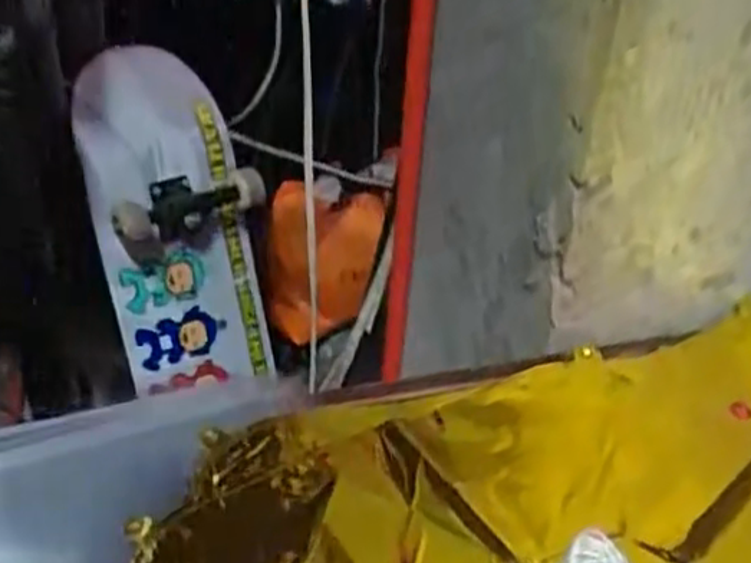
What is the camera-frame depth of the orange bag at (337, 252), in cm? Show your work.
Edges: (300, 180), (300, 346)
Actual span parallel to the image plane ≈ 27.8 cm
Apparent span = 346 − 180 = 166 px
Focal length ≈ 880 px
Depth = focal length × actual span / apparent span = 880 × 27.8 / 166 = 147.4 cm
